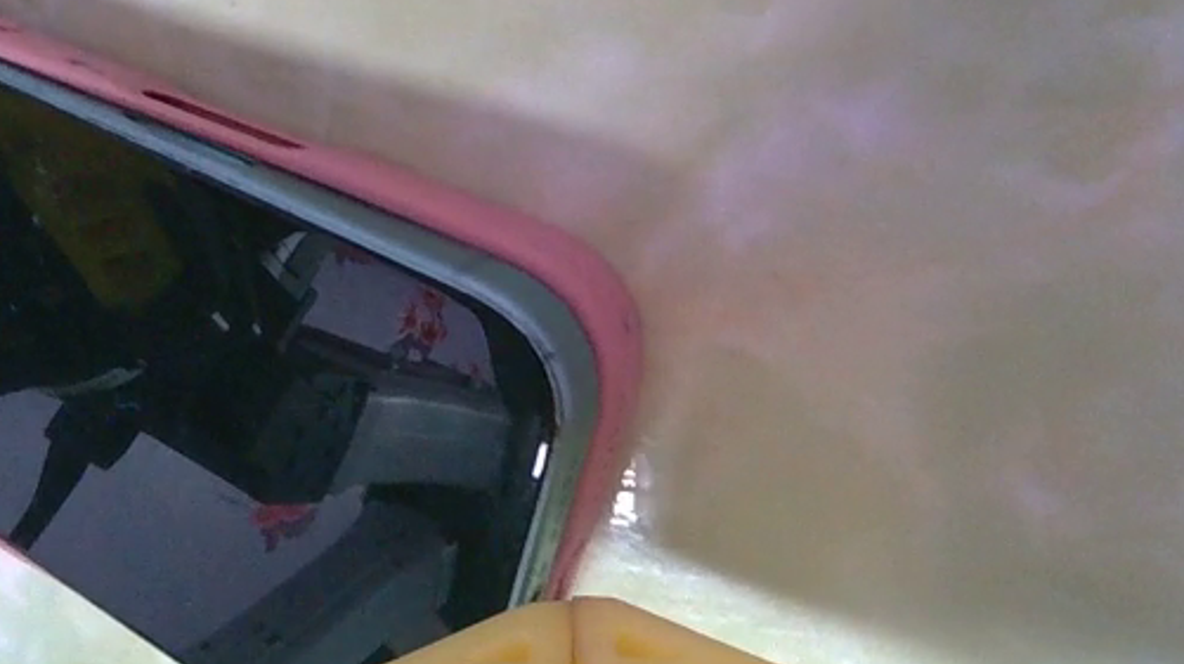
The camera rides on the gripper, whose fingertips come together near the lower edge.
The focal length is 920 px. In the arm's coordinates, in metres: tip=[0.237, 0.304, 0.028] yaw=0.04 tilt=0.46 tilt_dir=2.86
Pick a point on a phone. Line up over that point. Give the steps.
Phone: pixel (197, 402)
Where the gripper would land: (630, 563)
Offset right in the picture ≈ -0.049 m
Offset up in the picture ≈ 0.018 m
Picture right, in the arm's axes = (cos(yaw), sin(yaw)) = (cos(0.04), sin(0.04)) = (0.999, 0.040)
Picture up, in the arm's axes = (-sin(yaw), cos(yaw)) = (-0.040, 0.999)
Move = offset right * picture right + offset up * picture up = -0.049 * (0.999, 0.040) + 0.018 * (-0.040, 0.999) = (-0.050, 0.016) m
New position = tip + move = (0.237, 0.304) + (-0.050, 0.016) = (0.187, 0.320) m
Length of the move = sqrt((-0.050)^2 + 0.016^2) = 0.052 m
Lined up before moving (within 0.02 m)? 0.052 >= 0.02, so no
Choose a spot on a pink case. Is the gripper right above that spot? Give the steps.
Pink case: pixel (610, 355)
Where the gripper would land: (630, 563)
Offset right in the picture ≈ 0.000 m
Offset up in the picture ≈ 0.027 m
Picture right, in the arm's axes = (cos(yaw), sin(yaw)) = (cos(0.04), sin(0.04)) = (0.999, 0.040)
Picture up, in the arm's axes = (-sin(yaw), cos(yaw)) = (-0.040, 0.999)
Move = offset right * picture right + offset up * picture up = 0.000 * (0.999, 0.040) + 0.027 * (-0.040, 0.999) = (-0.001, 0.027) m
New position = tip + move = (0.237, 0.304) + (-0.001, 0.027) = (0.236, 0.331) m
Length of the move = sqrt((-0.001)^2 + 0.027^2) = 0.027 m
Lined up (within 0.02 m)? 0.027 >= 0.02, so no
